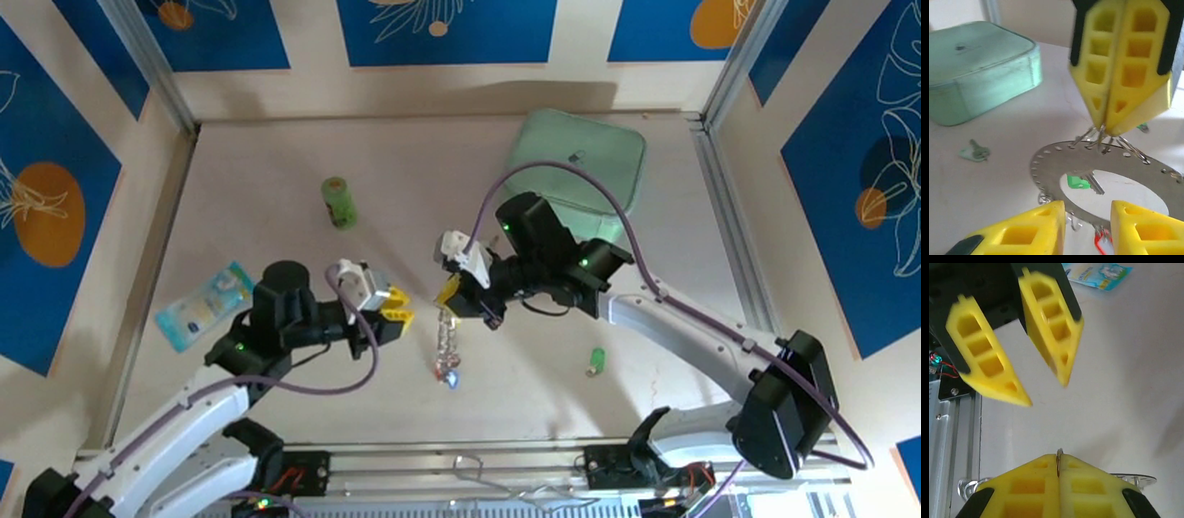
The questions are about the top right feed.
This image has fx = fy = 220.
Query: Along the approach direction, how far is the mint-green box located at (968, 71) past the fingertips? Tell me briefly.
Result: Still 0.311m.
Query: Along the approach direction, how far is the pale-green key located at (974, 152) past the fingertips? Tell me briefly.
Result: Still 0.234m.
Query: How much lateral travel brings the tool tip in line with the pale-green key located at (974, 152)? Tell me briefly.
Result: About 0.184m to the left, I think.
Query: How far must I translate sideways so my jaws align with the mint-green box located at (968, 71)? Tell me briefly.
Result: Something like 0.205m to the left.
Query: Vertically, in the tool's frame, how far is it from the tool tip's line to the mint-green box located at (968, 71)? Tell me briefly.
Result: 0.004m up.
